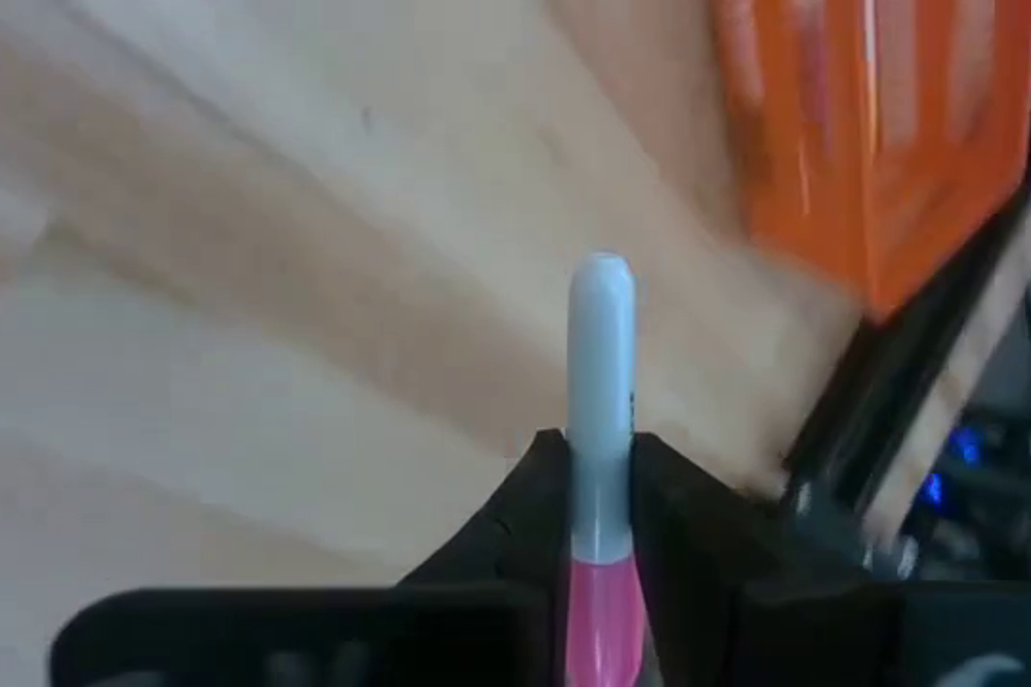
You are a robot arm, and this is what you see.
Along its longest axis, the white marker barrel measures 5 centimeters.
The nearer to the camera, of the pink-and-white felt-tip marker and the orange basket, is the pink-and-white felt-tip marker.
